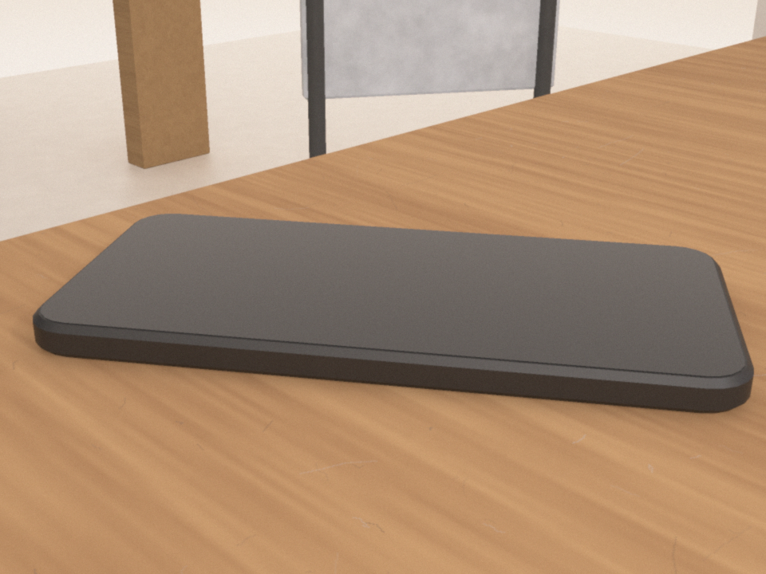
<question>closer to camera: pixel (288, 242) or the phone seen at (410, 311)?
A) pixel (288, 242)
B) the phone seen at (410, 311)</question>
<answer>B</answer>
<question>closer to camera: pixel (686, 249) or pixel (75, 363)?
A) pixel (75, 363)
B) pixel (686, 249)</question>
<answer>A</answer>
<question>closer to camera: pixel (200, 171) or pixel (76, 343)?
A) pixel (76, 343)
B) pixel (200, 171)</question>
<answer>A</answer>
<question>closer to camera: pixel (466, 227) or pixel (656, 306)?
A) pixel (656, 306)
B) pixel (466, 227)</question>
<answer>A</answer>
